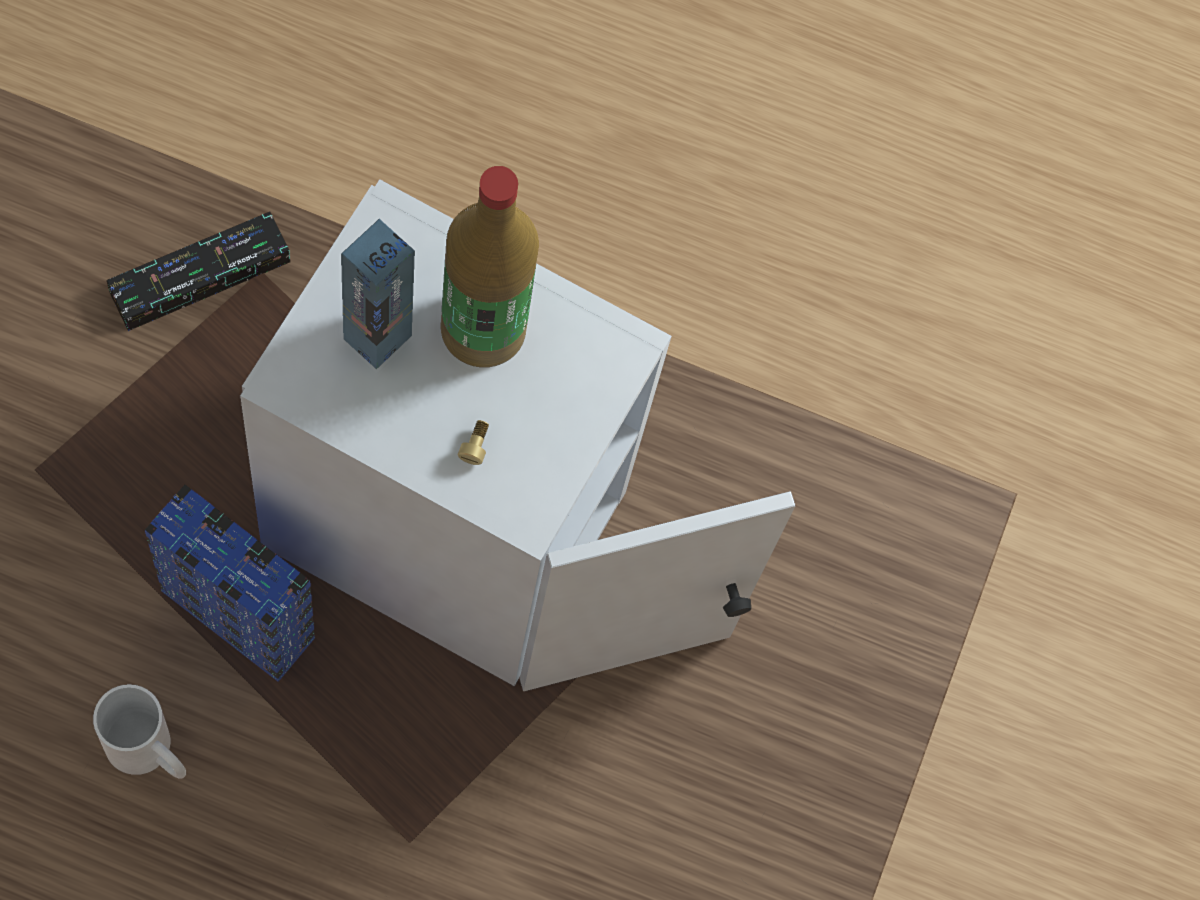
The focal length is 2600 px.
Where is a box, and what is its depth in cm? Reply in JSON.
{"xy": [198, 271], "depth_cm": 273.6}
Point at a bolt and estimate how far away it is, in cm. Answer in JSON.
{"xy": [474, 445], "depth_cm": 223.7}
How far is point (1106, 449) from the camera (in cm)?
365.3
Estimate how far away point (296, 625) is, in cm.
253.1
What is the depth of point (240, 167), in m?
3.69
